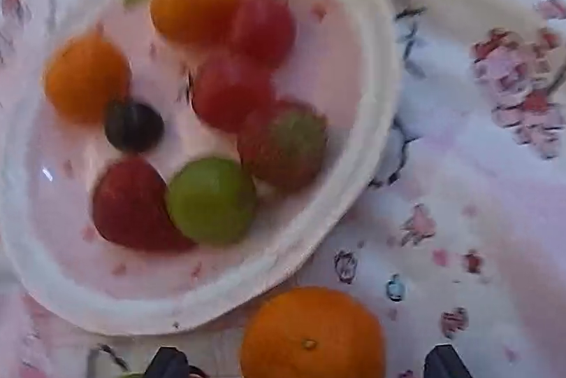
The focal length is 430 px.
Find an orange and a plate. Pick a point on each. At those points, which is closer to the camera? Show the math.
Orange: at (314, 351), depth ≈ 11.3 cm
Plate: at (344, 66), depth ≈ 15.8 cm
Depths: 11.3 < 15.8
Closer to the camera: orange
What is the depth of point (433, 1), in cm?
14.7
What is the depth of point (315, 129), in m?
0.140
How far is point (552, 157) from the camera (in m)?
0.133
